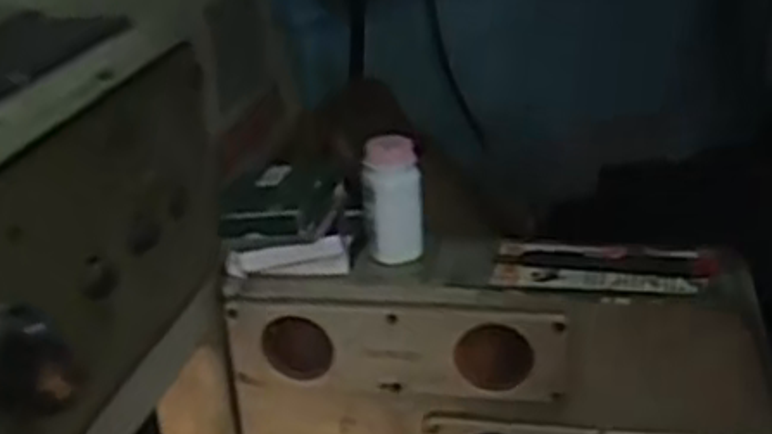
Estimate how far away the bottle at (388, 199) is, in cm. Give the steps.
Edges: (386, 134), (398, 265)
True size ~ 8.8 cm
Size in the image = sqrt((398 - 386)**2 + (265 - 134)**2) = 132 px
Focal length ~ 1050 px
Distance = focal length * true size / size in the image = 1050 * 8.8 / 132 = 70.0 cm
